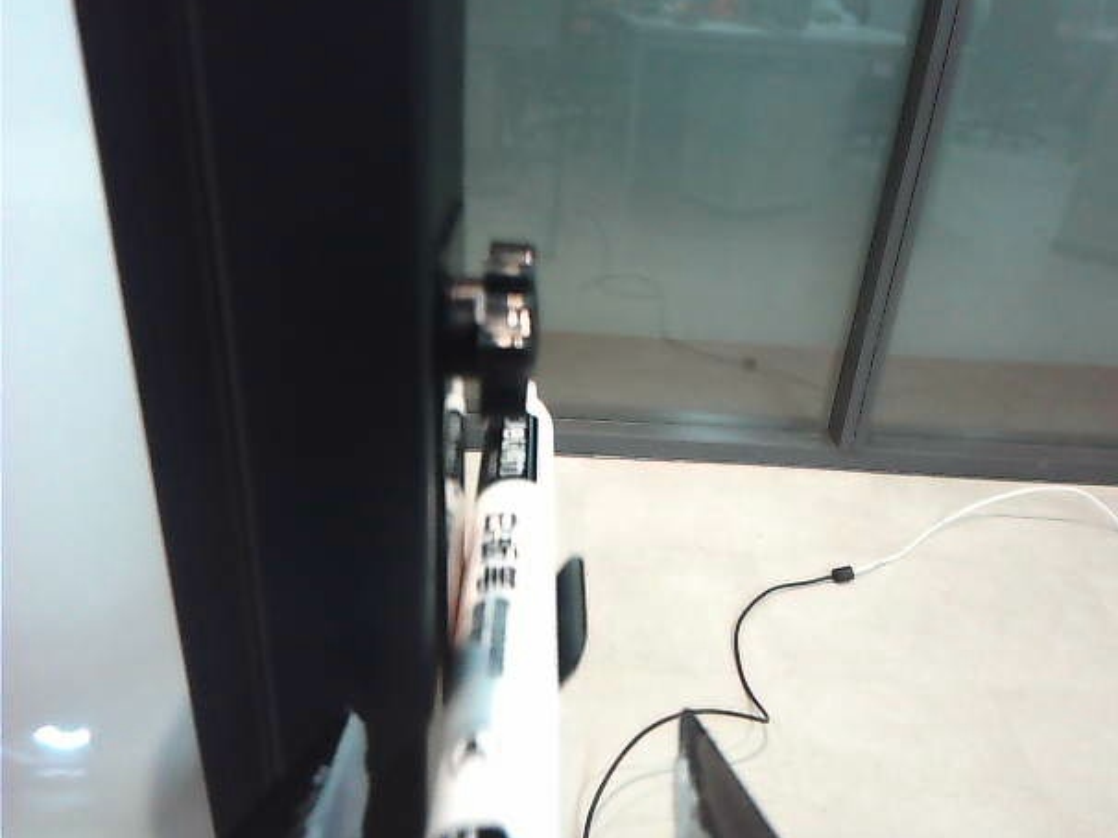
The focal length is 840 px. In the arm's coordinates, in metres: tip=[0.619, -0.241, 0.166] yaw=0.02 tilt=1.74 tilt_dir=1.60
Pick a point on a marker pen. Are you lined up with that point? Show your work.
Marker pen: at (502, 602)
Where the gripper would land, going straight down: (520, 764)
Offset right in the image ~ -0.005 m
Offset up in the image ~ 0.027 m
Image right, in the arm's axes = (cos(yaw), sin(yaw)) = (cos(0.02), sin(0.02)) = (1.000, 0.020)
Image up, in the arm's axes = (-sin(yaw), cos(yaw)) = (-0.020, 1.000)
Move = offset right * image right + offset up * image up = -0.005 * (1.000, 0.020) + 0.027 * (-0.020, 1.000) = (-0.006, 0.027) m
New position = tip + move = (0.619, -0.241) + (-0.006, 0.027) = (0.613, -0.214) m
Length of the move = sqrt((-0.006)**2 + 0.027**2) = 0.028 m
Lined up (within 0.02 m)? 0.028 >= 0.02, so no
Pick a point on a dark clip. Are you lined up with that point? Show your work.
Dark clip: at (489, 316)
Where the gripper would land, going straight down: (520, 764)
Offset right in the image ~ -0.008 m
Offset up in the image ~ 0.019 m
Image right, in the arm's axes = (cos(yaw), sin(yaw)) = (cos(0.02), sin(0.02)) = (1.000, 0.020)
Image up, in the arm's axes = (-sin(yaw), cos(yaw)) = (-0.020, 1.000)
Move = offset right * image right + offset up * image up = -0.008 * (1.000, 0.020) + 0.019 * (-0.020, 1.000) = (-0.008, 0.019) m
New position = tip + move = (0.619, -0.241) + (-0.008, 0.019) = (0.611, -0.222) m
Length of the move = sqrt((-0.008)**2 + 0.019**2) = 0.021 m
Lined up (within 0.02 m)? 0.021 >= 0.02, so no
